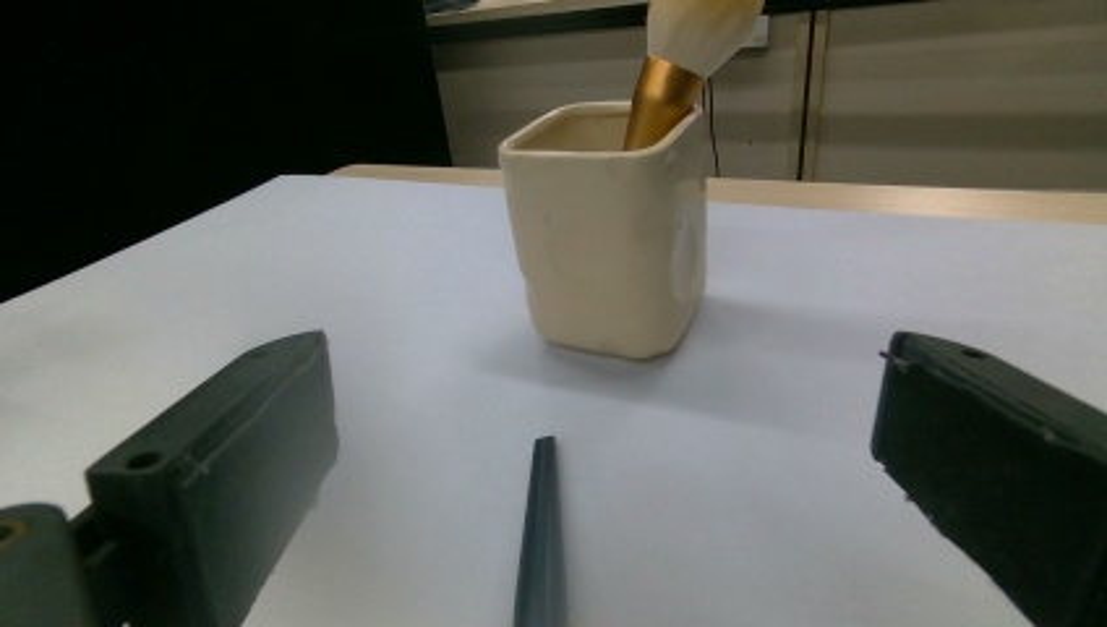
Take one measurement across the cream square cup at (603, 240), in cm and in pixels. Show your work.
Real size: about 13.1 cm
Opposite edges: (603, 103), (603, 353)
Size in pixels = 353 - 103 = 250 px
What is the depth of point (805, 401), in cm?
24.8
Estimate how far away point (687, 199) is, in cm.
25.7
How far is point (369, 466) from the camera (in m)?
0.254
